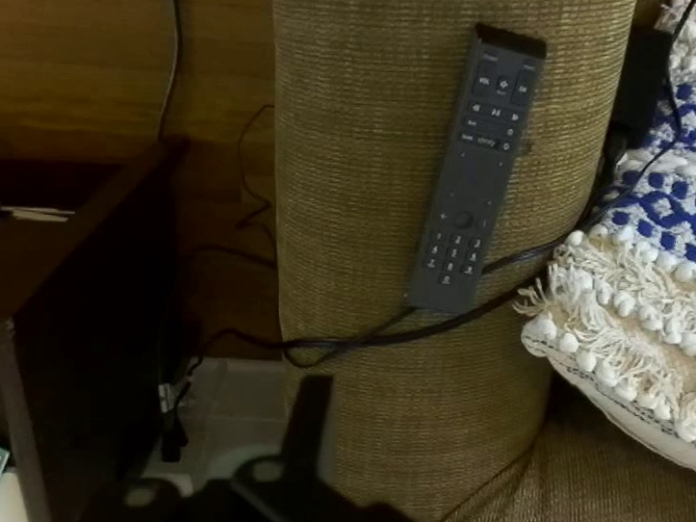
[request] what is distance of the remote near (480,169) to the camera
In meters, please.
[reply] About 0.437 meters from the camera.
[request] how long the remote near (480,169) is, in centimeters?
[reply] 17.9 centimeters, roughly.
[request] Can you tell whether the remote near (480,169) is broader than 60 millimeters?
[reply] no
